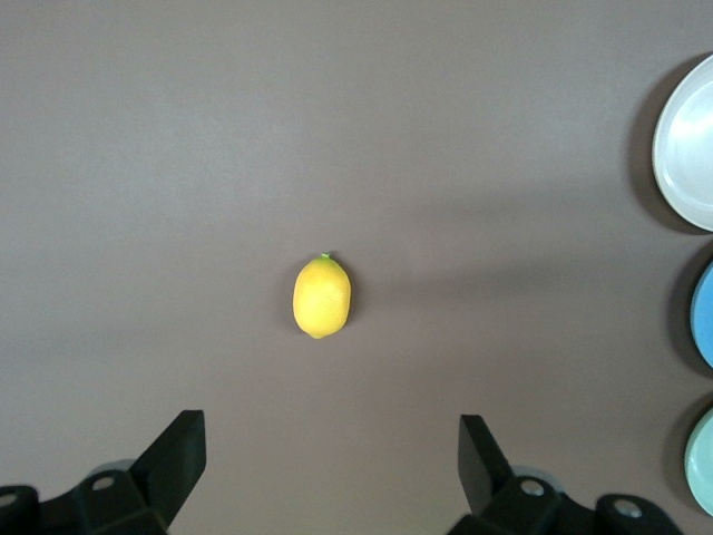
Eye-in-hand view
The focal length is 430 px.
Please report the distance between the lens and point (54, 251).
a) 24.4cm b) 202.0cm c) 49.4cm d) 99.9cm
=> c
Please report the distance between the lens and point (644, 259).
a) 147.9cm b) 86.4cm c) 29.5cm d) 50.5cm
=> d
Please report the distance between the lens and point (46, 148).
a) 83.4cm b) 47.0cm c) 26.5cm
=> b
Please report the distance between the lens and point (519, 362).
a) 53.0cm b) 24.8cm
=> a
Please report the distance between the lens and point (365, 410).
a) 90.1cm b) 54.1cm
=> b
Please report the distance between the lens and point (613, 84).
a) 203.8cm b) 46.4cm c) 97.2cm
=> b
